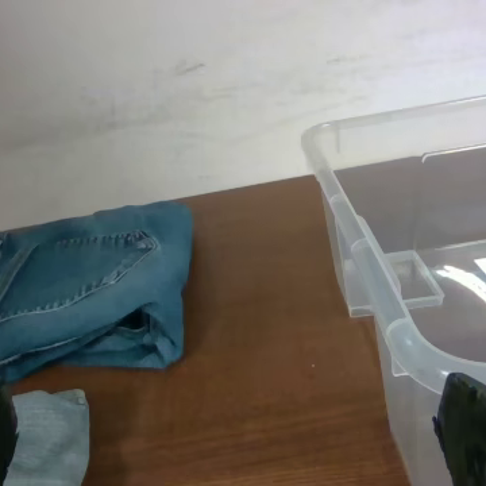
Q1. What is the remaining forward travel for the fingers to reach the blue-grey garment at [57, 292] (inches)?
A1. The forward offset of the blue-grey garment at [57, 292] from the gripper's fingertips along the gripper's pointing direction is 10.8 inches.

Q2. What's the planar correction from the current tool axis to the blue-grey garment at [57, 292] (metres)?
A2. The in-plane displacement from the gripper axis to the blue-grey garment at [57, 292] amounts to 0.163 metres to the left and 0.147 metres down.

